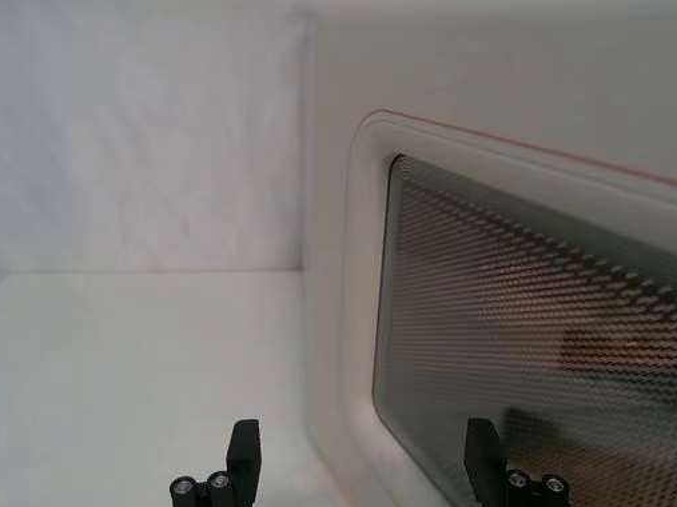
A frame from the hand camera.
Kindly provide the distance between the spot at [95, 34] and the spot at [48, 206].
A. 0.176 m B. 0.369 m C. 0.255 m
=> A.
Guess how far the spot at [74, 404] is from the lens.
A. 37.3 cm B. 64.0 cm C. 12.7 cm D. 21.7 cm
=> A.
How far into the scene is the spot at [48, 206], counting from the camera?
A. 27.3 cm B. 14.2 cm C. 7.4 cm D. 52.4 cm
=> D.
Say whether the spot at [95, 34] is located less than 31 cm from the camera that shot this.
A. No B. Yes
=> A.
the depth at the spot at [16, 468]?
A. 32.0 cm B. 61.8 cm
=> A.
